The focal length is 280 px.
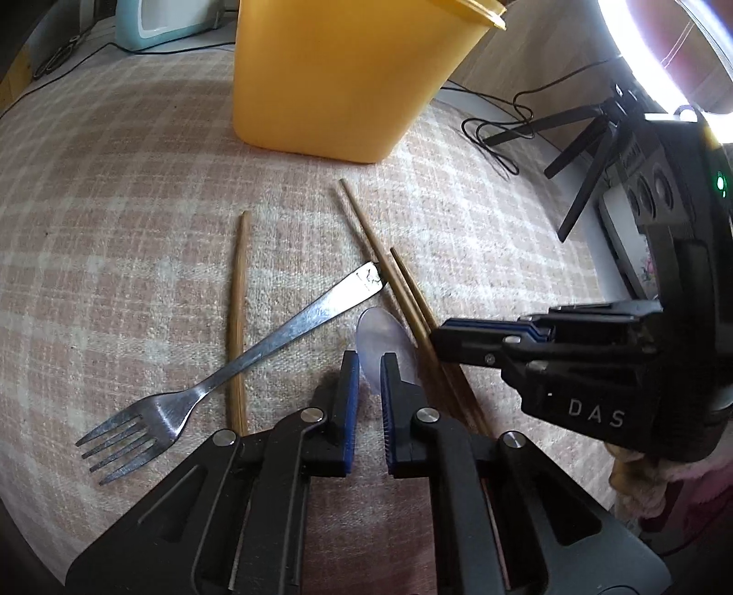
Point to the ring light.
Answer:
(664, 51)

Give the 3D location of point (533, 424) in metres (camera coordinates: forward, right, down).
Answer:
(0.157, 0.116, 0.095)

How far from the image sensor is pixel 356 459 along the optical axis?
11.2 centimetres

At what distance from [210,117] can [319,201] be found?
0.113 meters

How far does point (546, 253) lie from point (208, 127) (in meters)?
0.316

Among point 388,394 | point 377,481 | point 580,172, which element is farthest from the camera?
point 580,172

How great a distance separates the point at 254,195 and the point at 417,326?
0.116 meters

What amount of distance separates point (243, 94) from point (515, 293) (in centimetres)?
22.9

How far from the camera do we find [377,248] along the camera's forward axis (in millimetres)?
158

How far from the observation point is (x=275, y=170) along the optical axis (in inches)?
6.15

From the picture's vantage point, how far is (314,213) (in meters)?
0.155

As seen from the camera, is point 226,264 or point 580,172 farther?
point 580,172

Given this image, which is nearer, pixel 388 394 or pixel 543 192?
pixel 388 394

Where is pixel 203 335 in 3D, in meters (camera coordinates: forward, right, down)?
(0.109, -0.073, 0.020)

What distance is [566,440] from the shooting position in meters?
0.164

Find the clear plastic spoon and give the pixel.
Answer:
(383,339)

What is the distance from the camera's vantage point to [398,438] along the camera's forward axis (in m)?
0.071

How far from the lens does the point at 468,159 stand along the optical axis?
25.0 cm

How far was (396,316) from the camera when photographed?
149mm
